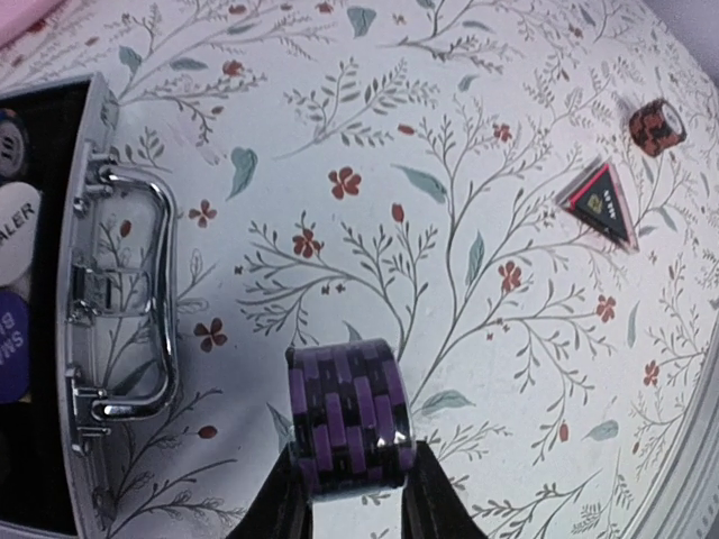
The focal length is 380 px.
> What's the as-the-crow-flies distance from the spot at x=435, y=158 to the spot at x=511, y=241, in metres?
About 0.06 metres.
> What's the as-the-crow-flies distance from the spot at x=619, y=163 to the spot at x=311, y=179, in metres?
About 0.22 metres.
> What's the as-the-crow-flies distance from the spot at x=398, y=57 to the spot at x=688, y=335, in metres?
About 0.28 metres.
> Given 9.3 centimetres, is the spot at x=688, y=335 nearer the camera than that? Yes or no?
No.
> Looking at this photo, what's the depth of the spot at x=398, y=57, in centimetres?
About 21 centimetres.
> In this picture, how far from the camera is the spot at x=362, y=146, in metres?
About 0.19 metres.
